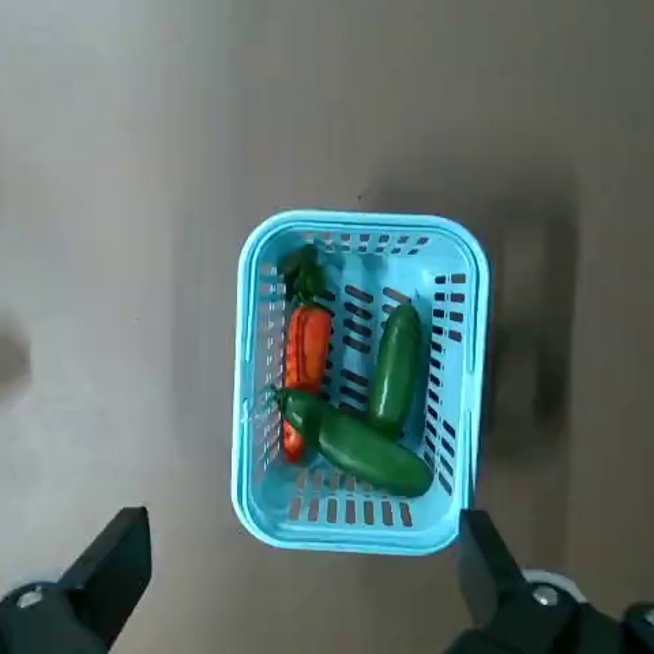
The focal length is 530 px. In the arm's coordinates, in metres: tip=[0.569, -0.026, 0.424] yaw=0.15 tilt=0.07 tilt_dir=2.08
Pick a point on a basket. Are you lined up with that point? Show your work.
Basket: at (384, 259)
Spot straight below the gripper: (340, 360)
Gap right in the image ≈ 0.049 m
Gap up in the image ≈ 0.108 m
Image right, in the arm's axes = (cos(yaw), sin(yaw)) = (cos(0.15), sin(0.15)) = (0.989, 0.149)
Image up, in the arm's axes = (-sin(yaw), cos(yaw)) = (-0.149, 0.989)
Move = gap right * image right + gap up * image up = 0.049 * (0.989, 0.149) + 0.108 * (-0.149, 0.989) = (0.032, 0.114) m
Target = tip + move = (0.569, -0.026) + (0.032, 0.114) = (0.601, 0.088) m
Distance to move = sqrt(0.032^2 + 0.114^2) = 0.118 m
Lined up (within 0.02 m)? 0.118 >= 0.02, so no
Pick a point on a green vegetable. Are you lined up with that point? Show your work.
Green vegetable: at (345, 439)
Spot straight below the gripper: (340, 360)
Gap right in the image ≈ 0.006 m
Gap up in the image ≈ -0.070 m
Image right, in the arm's axes = (cos(yaw), sin(yaw)) = (cos(0.15), sin(0.15)) = (0.989, 0.149)
Image up, in the arm's axes = (-sin(yaw), cos(yaw)) = (-0.149, 0.989)
Move = gap right * image right + gap up * image up = 0.006 * (0.989, 0.149) + (-0.070) * (-0.149, 0.989) = (0.016, -0.068) m
Target = tip + move = (0.569, -0.026) + (0.016, -0.068) = (0.585, -0.094) m
Distance to move = sqrt(0.016^2 + (-0.068)^2) = 0.070 m
Lined up (within 0.02 m)? 0.070 >= 0.02, so no
